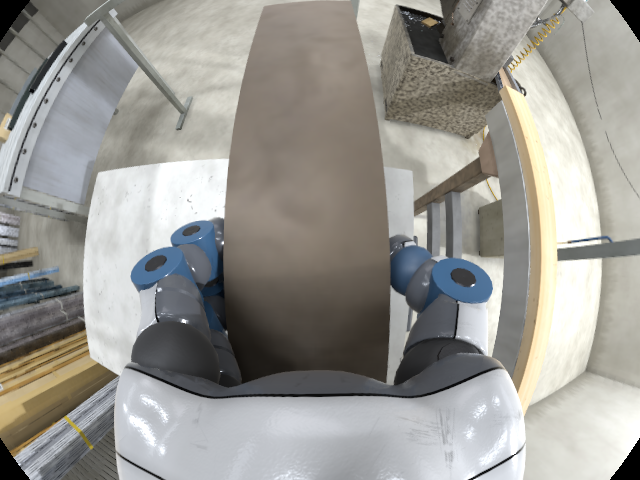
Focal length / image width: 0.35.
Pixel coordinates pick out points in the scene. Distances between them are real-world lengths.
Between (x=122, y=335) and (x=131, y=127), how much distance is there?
1774 mm

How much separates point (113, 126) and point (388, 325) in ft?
7.831

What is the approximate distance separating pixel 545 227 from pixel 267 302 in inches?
13.89

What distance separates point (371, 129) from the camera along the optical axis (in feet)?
0.310

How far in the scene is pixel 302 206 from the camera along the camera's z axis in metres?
0.092

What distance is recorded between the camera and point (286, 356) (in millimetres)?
87

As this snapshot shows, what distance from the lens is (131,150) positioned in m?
1.180

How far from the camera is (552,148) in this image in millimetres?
1204

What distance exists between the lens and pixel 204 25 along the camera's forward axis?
1.331 m

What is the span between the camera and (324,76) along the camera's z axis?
98 millimetres

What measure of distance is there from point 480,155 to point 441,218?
86.8 cm

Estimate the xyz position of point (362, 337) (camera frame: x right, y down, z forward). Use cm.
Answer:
(1.8, 4.0, 8.7)

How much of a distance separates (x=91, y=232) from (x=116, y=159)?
4.772 ft

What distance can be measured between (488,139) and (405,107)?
896mm

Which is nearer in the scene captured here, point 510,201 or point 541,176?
point 541,176

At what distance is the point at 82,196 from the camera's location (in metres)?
0.661

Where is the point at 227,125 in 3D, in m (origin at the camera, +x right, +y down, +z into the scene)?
(-0.565, -0.699, 1.184)

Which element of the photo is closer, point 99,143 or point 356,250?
point 356,250

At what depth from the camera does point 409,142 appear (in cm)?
117.2

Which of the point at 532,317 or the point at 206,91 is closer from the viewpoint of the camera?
the point at 532,317

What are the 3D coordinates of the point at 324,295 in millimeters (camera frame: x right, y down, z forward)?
(2, 22, 89)

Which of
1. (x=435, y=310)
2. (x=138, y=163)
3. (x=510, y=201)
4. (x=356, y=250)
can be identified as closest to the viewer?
(x=435, y=310)

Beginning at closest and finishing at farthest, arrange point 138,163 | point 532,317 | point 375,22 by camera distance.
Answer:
point 532,317 < point 138,163 < point 375,22
